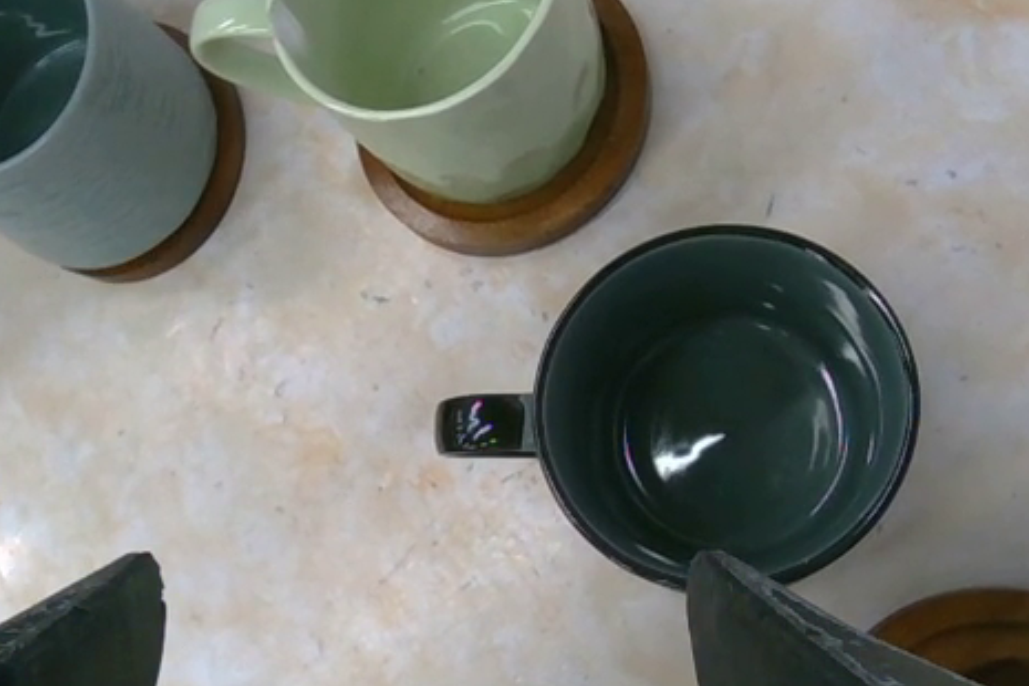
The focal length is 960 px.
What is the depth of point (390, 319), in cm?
36.4
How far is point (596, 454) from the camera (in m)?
0.29
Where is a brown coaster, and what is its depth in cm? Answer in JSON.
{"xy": [516, 224], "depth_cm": 33.8}
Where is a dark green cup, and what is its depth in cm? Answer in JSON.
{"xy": [713, 421], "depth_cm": 30.7}
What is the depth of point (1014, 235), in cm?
30.0
